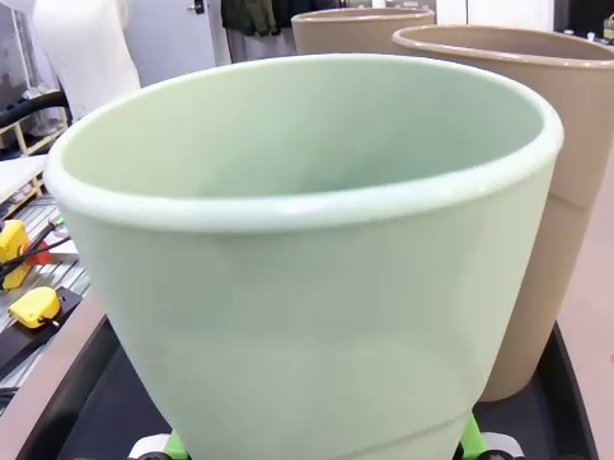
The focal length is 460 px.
From the camera's viewpoint, the farther of the spot at x=408, y=103 and the spot at x=529, y=268 is the spot at x=529, y=268.
Looking through the camera, the spot at x=576, y=148 is about 12.2 centimetres away.
Ranking the spot at x=170, y=139 and the spot at x=460, y=390 by depth, the farther comes out as the spot at x=170, y=139.
Taking the spot at x=140, y=291 as the reference, the spot at x=477, y=132 is farther away by 3.1 centimetres.
